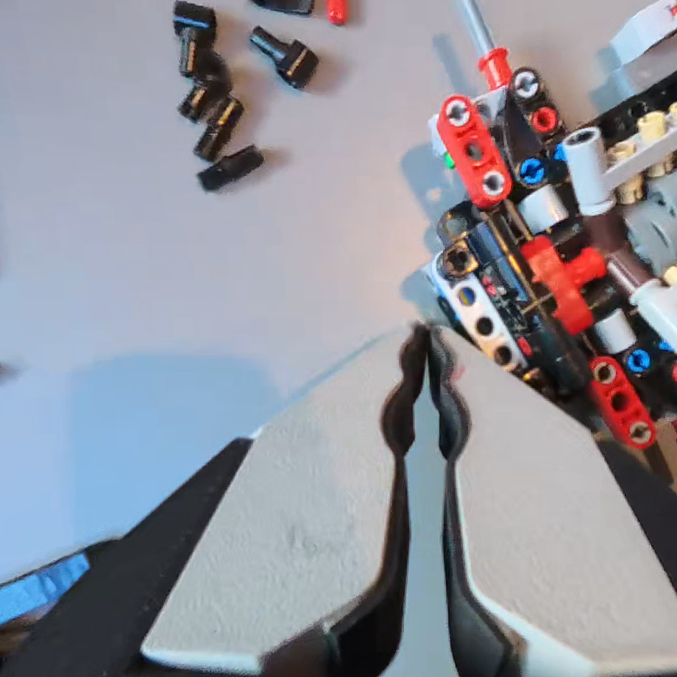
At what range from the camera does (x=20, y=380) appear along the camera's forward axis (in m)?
0.157

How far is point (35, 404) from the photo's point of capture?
0.515 ft

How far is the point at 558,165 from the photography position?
0.130 m

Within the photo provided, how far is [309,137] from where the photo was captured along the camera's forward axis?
155mm

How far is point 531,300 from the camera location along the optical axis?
126mm

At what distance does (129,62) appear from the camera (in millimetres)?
156

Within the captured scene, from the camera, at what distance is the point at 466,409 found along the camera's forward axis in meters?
0.099

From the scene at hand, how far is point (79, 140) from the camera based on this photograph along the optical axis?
157 mm

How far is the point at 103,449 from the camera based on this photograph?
0.156 m
